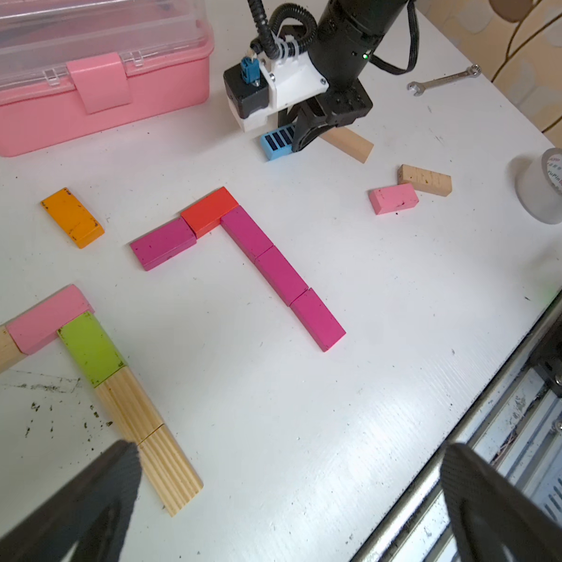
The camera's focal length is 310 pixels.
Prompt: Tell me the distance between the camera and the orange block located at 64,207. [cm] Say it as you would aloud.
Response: Thirty-one centimetres

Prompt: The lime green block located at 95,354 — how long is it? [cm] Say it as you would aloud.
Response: Six centimetres

